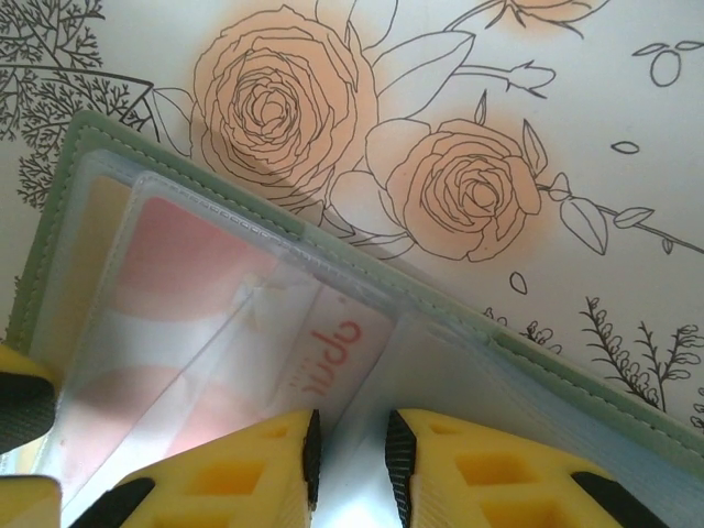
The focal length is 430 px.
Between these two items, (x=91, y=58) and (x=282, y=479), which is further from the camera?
(x=91, y=58)

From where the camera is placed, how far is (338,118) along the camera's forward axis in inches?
3.33

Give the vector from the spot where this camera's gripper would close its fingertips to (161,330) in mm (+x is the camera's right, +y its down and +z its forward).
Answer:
(-45, -21, 3)

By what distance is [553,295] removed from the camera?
0.268 ft

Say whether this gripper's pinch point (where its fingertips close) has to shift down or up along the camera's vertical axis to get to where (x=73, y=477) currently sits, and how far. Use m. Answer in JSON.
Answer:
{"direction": "down", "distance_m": 0.021}

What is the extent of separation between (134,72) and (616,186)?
0.100 meters

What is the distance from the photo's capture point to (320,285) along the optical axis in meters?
0.087

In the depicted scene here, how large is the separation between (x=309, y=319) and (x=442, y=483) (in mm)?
40

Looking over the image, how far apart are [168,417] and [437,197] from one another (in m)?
0.079

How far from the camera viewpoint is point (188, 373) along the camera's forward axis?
9.6 centimetres

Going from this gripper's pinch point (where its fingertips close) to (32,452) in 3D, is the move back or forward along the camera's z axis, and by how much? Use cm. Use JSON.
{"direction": "forward", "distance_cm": 1.9}

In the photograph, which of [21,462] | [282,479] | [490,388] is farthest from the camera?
[21,462]

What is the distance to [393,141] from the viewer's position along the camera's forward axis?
0.083m

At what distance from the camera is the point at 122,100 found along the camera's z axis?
0.094m

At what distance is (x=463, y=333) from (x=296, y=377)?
0.036m

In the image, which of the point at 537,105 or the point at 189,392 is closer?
the point at 537,105

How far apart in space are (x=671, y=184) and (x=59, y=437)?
0.488 feet

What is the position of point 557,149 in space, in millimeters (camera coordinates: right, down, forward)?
(36, -21, 77)

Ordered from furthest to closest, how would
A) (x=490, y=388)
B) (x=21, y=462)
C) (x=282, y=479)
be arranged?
(x=21, y=462) > (x=490, y=388) > (x=282, y=479)

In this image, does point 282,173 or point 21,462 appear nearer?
point 282,173

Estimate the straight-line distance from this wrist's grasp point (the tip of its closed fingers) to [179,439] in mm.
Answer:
44

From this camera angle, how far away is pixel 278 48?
0.277 ft

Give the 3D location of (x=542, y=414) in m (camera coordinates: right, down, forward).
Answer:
(0.037, 0.030, 0.084)

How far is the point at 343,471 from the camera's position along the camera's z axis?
0.092m

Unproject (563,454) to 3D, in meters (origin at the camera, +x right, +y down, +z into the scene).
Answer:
(0.033, 0.030, 0.068)

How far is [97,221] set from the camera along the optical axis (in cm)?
9.8

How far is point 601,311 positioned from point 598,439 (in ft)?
0.084
